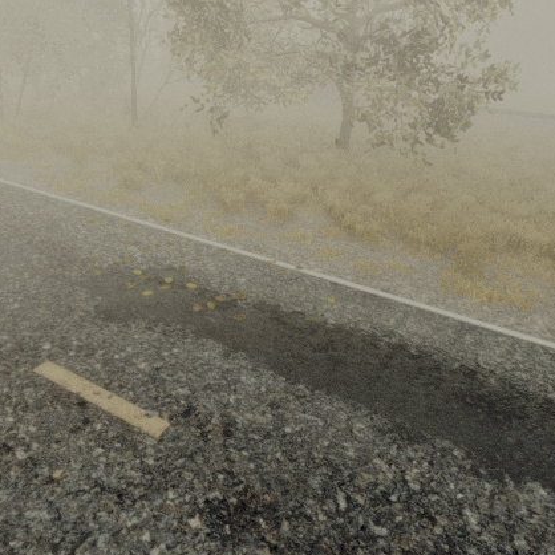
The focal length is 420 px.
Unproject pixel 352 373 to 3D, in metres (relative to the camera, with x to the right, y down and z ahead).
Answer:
(0.77, 0.99, 4.41)

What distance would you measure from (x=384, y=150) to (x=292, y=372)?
12511 mm

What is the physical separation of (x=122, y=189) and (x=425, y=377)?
26.2ft

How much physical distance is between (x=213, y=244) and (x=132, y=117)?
34.1ft

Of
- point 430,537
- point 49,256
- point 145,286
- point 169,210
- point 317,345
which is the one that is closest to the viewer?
point 430,537

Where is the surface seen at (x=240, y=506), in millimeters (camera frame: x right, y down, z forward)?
(-262, 1618, 3009)

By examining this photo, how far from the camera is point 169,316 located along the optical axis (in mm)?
4987

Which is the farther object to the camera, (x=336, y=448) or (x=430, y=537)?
(x=336, y=448)

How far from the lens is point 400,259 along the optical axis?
7.66 m

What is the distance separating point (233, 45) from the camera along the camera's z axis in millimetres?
10467

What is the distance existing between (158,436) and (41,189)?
780 centimetres

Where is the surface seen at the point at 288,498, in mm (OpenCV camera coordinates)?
(77, 1602, 3096)

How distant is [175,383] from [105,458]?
944 millimetres

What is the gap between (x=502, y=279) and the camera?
7.27m

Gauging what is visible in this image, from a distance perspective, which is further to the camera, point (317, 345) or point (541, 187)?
point (541, 187)

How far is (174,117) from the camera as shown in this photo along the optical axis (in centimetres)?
1806

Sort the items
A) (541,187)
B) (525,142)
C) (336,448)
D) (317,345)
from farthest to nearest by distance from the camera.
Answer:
1. (525,142)
2. (541,187)
3. (317,345)
4. (336,448)

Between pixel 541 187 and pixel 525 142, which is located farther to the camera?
pixel 525 142

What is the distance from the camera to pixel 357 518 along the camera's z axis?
3018 millimetres

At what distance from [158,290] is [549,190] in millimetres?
12258

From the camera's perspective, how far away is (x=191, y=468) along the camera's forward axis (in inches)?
127

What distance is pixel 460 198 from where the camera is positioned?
35.9 feet

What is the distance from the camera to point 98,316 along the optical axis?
4845 millimetres
